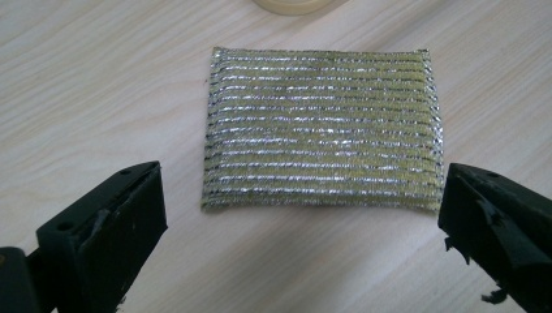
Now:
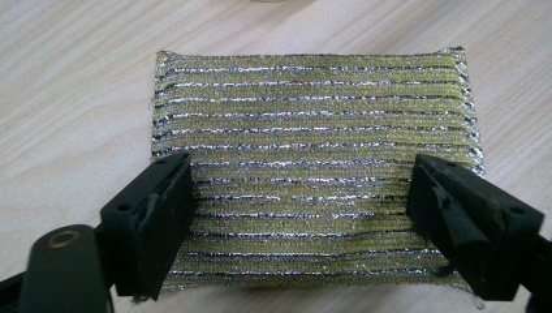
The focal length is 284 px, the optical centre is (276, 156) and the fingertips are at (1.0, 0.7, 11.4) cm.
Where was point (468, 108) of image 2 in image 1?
[431, 90]
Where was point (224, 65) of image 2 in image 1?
[262, 56]
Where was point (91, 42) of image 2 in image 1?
[161, 40]
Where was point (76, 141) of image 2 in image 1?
[150, 107]
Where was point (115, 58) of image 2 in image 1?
[178, 51]
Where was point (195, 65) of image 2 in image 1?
[242, 55]
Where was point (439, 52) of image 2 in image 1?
[411, 52]
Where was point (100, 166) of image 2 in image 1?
[168, 125]
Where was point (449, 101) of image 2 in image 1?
[417, 83]
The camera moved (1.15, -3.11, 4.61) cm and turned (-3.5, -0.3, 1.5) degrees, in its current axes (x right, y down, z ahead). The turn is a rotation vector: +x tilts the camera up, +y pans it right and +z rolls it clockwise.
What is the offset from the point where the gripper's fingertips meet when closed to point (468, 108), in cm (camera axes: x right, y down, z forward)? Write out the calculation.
In image 1: (431, 90)
Lens distortion: small
With the camera's turn undone = (431, 90) rotated by (3.5, 0.3, -1.5) degrees = (434, 67)
Shift in y = 67 - 108 = -41 px
Pixels from centre = 67 - 156 = -89 px
Depth = (focal length × move down - pixels from centre × move ahead) / shift = (284 × (-3.11) - (-89) × 4.61) / (-41) = (-883.24 - (-410.29)) / (-41) = -472.95 / (-41) = 11.5 cm
Right of the camera = (x - centre x) × depth / focal length = (468 - 276) × 11.5 / 284 = 7.8 cm
Down from the camera = (y - centre y) × depth / focal length = (108 - 156) × 11.5 / 284 = -1.9 cm
Offset = (right, down, depth) - fingertips = (7.8, -1.9, 11.5) - (1.0, 0.7, 11.4) = (6.8, -2.6, 0.1) cm
Would the fingertips close on that exact spot? no
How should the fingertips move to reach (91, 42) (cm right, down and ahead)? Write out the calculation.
In image 1: (161, 40)
Lens distortion: small
With the camera's turn undone = (161, 40) rotated by (3.5, 0.3, -1.5) degrees = (156, 23)
Shift in x = 156 - 91 = 65 px
Pixels from centre = 156 - 276 = -120 px
Depth = (focal length × move right - pixels from centre × move ahead) / shift = (284 × 1.15 - (-120) × 4.61) / 65 = (326.6 - (-553.2)) / 65 = 879.8 / 65 = 13.5 cm
Right of the camera = (x - centre x) × depth / focal length = (91 - 276) × 13.5 / 284 = -8.8 cm
Down from the camera = (y - centre y) × depth / focal length = (42 - 156) × 13.5 / 284 = -5.4 cm
Offset = (right, down, depth) - fingertips = (-8.8, -5.4, 13.5) - (1.0, 0.7, 11.4) = (-9.8, -6.1, 2.1) cm
Would the fingertips close on that exact spot? no
